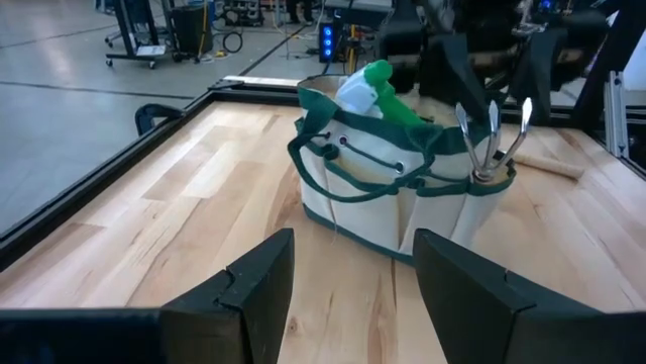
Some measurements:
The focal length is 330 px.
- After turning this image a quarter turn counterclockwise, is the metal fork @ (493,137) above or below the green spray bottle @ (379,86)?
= above
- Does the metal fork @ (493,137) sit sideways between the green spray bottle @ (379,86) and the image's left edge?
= no
